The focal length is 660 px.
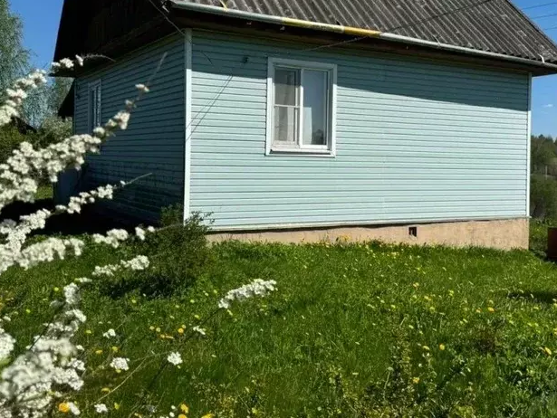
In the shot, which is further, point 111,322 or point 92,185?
point 92,185

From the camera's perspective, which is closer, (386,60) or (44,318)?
(44,318)

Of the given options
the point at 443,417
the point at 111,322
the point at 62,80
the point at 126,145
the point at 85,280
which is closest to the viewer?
the point at 85,280

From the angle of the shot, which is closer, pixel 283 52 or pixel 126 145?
pixel 283 52

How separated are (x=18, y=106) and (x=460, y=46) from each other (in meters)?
10.9

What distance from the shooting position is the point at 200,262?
25.6ft

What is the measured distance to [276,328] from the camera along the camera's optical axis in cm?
594

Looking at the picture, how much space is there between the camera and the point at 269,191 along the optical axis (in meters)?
10.8

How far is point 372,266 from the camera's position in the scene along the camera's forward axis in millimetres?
9132

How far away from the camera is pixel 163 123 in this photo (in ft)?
35.9

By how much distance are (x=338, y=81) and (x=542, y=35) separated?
5419 mm

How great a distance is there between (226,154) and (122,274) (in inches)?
139

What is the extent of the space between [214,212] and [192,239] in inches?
99.4

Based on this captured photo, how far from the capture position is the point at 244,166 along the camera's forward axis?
34.6ft

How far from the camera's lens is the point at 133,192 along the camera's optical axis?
12071 mm

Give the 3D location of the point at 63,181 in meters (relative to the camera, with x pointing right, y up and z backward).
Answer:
(-4.99, 0.66, -15.58)

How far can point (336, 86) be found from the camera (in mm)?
11104

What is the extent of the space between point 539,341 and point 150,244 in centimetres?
487

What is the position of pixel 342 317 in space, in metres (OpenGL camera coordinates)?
(0.60, -1.00, -6.18)

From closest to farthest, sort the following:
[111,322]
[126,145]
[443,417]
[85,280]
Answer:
[85,280] → [443,417] → [111,322] → [126,145]

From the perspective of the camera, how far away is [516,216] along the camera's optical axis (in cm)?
1373

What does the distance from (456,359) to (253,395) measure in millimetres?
1427

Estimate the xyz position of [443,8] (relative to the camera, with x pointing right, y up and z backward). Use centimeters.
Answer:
(328, 398, -1269)
